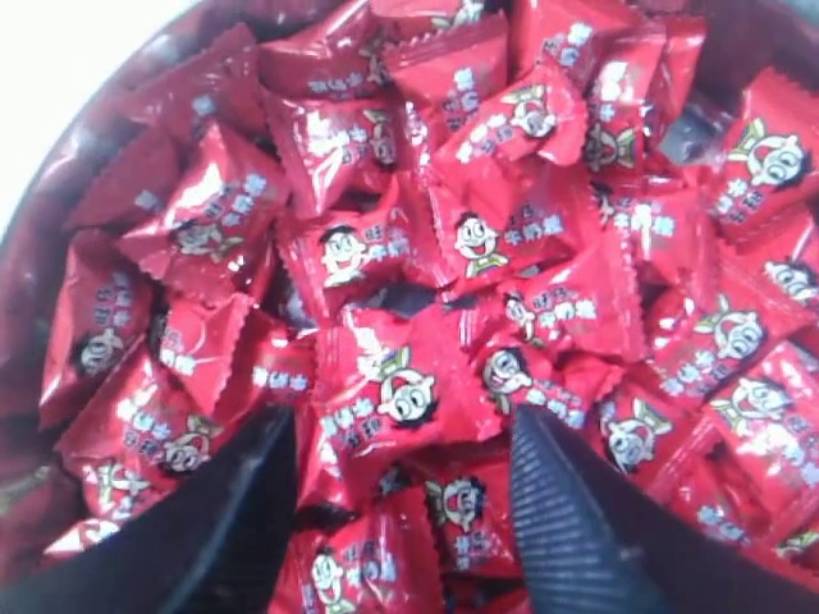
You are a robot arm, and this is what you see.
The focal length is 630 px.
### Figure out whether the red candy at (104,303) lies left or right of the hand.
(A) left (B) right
(A) left

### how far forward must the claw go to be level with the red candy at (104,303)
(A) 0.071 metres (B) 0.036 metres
(B) 0.036 metres

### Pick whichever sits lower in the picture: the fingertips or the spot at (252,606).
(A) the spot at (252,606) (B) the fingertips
(A) the spot at (252,606)

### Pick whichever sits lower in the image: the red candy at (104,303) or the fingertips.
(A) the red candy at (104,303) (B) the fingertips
(B) the fingertips

